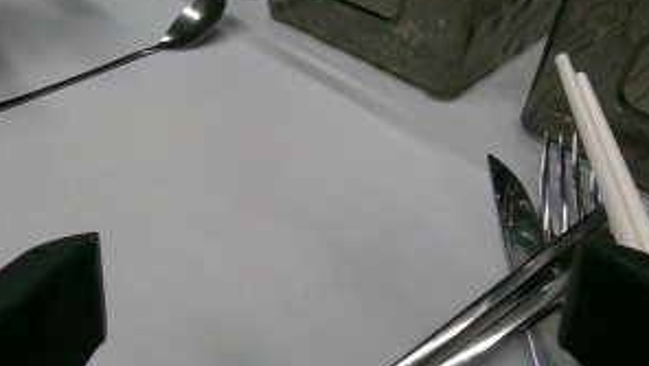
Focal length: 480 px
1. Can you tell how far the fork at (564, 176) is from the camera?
20.6 cm
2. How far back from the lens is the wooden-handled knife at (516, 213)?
19.6 cm
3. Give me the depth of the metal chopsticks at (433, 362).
15.0 cm
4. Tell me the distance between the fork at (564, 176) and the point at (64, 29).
33.7 cm
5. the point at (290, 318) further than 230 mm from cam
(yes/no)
No
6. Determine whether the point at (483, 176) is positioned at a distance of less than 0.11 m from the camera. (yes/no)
No
